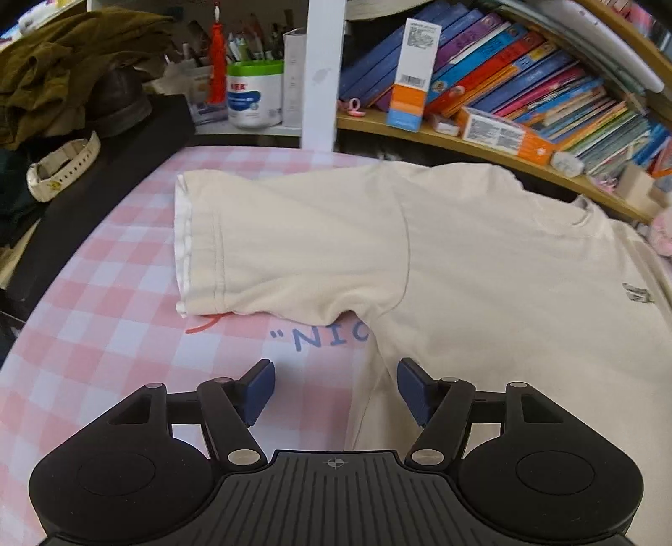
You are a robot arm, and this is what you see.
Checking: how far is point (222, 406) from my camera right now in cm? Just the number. 8
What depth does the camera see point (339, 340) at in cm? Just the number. 18
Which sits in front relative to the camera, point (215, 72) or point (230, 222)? point (230, 222)
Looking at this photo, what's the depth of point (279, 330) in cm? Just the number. 18
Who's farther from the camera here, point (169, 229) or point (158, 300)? point (169, 229)
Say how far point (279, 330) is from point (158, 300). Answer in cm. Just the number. 9
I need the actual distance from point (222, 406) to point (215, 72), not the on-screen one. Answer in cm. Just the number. 41
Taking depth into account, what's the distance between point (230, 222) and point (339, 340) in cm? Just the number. 14
